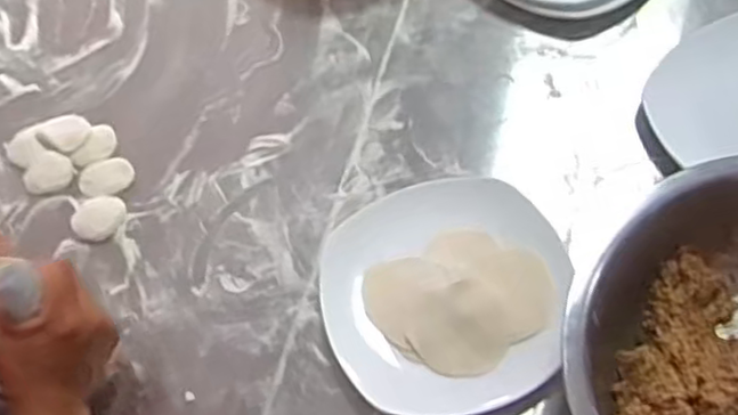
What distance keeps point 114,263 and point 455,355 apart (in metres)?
0.282

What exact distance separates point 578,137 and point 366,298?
22.7cm

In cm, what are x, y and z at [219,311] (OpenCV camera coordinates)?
(-11.3, 8.1, 60.8)

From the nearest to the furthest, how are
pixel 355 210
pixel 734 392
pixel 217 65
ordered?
pixel 734 392, pixel 355 210, pixel 217 65

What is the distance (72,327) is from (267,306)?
0.141m

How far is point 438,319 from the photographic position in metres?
0.562

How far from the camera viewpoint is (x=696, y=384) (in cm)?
47.6

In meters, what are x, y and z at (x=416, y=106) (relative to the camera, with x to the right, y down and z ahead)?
(0.042, -0.086, 0.680)

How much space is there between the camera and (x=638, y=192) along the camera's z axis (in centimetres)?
61.1

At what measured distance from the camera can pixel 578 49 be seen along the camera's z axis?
68.9 centimetres

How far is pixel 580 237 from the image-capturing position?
0.594 metres

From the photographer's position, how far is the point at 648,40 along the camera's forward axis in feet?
2.243

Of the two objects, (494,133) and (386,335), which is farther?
(494,133)

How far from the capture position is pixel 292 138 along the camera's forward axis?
67.6 cm

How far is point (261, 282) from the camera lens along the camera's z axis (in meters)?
0.616

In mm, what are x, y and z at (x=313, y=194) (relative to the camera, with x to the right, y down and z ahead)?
(-45, -10, 648)

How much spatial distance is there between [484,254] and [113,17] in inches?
16.96

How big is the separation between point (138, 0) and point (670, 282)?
55.1 centimetres

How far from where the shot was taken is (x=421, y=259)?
1.950 ft

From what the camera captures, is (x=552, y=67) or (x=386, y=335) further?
(x=552, y=67)

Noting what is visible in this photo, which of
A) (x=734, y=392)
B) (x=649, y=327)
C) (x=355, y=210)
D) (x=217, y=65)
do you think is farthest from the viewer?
(x=217, y=65)

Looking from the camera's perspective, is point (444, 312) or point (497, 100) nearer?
point (444, 312)

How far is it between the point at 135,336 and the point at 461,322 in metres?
0.248
